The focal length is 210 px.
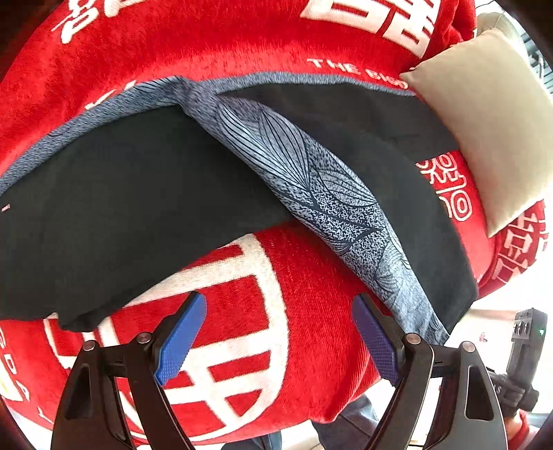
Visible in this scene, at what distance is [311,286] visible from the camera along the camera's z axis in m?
0.165

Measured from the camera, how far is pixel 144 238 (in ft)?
0.441

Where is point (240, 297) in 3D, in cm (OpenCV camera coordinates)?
(-2.8, 4.6, 15.2)

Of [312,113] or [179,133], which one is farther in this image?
[312,113]

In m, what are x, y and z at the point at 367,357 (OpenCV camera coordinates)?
(0.083, 0.113, 0.164)

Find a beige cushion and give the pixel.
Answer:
[490,131]

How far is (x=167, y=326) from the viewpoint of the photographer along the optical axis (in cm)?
7.7

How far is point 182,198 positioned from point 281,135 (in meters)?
0.086

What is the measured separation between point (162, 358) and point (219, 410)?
13.2 centimetres

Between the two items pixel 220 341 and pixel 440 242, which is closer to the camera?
pixel 220 341

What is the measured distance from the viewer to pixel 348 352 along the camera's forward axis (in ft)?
0.538

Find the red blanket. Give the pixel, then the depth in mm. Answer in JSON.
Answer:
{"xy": [241, 346], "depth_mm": 146}

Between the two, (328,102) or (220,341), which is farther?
(328,102)

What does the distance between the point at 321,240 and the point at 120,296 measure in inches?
6.44

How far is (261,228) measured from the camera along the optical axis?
155 millimetres

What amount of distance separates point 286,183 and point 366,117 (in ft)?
0.525

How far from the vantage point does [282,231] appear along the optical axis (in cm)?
16.7

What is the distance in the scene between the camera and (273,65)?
224 mm

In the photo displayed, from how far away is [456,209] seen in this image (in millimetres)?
232
